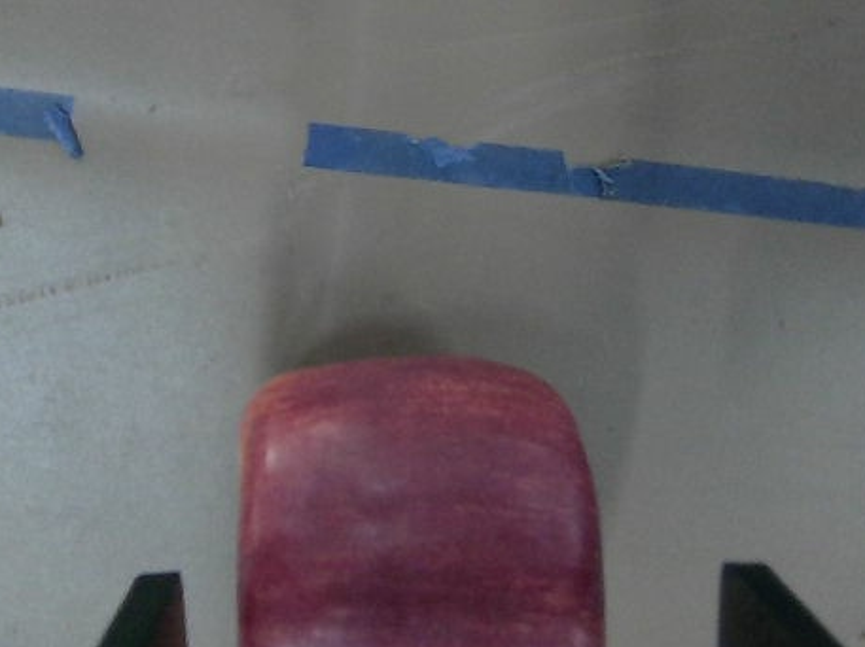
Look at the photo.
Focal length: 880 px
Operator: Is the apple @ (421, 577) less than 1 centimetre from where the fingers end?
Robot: no
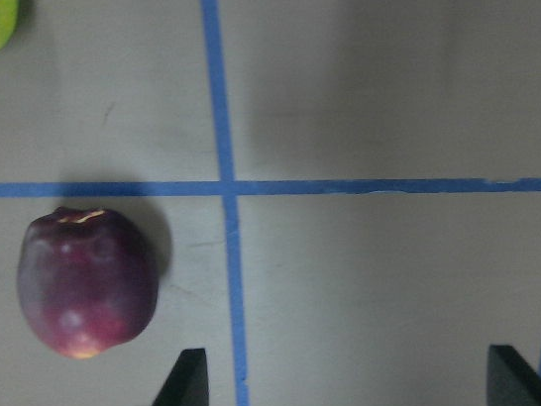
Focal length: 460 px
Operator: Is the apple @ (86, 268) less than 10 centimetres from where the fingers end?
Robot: no
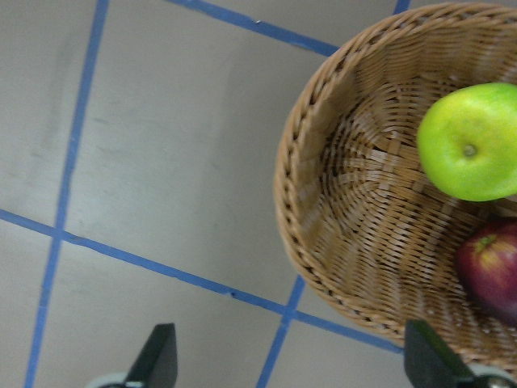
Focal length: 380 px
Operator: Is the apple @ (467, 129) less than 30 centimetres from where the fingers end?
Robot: yes
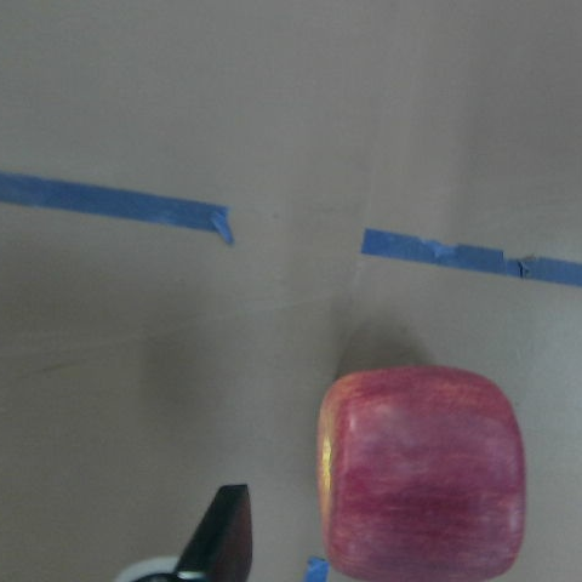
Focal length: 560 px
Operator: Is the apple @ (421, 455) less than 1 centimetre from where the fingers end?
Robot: no
